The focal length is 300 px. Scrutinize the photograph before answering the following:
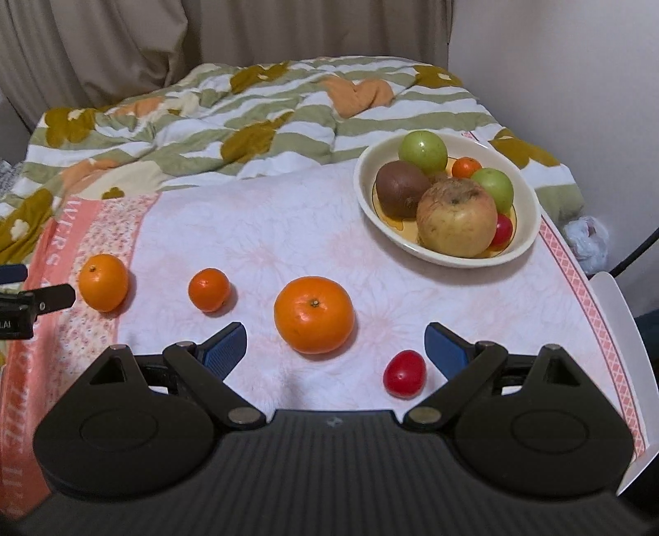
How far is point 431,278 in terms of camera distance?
267mm

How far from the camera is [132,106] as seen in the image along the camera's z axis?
2.712ft

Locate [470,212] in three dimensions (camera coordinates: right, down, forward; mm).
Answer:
(107, -32, 224)

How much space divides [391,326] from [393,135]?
0.726ft

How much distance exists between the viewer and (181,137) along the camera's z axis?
75.1cm

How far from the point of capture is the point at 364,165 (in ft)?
1.034

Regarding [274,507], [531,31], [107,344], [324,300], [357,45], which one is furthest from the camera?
[357,45]

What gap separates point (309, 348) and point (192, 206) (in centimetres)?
23.2

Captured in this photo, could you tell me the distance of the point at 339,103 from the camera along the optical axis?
77.2 centimetres

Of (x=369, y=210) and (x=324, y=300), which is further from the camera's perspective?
(x=369, y=210)

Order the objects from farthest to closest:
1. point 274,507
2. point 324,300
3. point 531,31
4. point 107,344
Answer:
point 531,31, point 107,344, point 324,300, point 274,507

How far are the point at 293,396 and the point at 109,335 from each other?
7.76 inches

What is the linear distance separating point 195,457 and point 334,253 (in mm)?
249

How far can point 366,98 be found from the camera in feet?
2.661

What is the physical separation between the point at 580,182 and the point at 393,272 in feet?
2.533

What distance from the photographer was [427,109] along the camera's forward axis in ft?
2.558

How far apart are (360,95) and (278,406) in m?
0.842

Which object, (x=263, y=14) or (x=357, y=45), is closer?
(x=263, y=14)

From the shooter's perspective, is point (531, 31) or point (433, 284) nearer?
point (433, 284)

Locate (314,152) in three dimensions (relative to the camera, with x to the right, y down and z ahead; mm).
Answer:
(-41, -220, 646)

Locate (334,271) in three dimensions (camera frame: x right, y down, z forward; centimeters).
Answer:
(0.1, 1.6, 27.6)

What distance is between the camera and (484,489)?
0.112 ft

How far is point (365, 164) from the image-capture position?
31.8cm
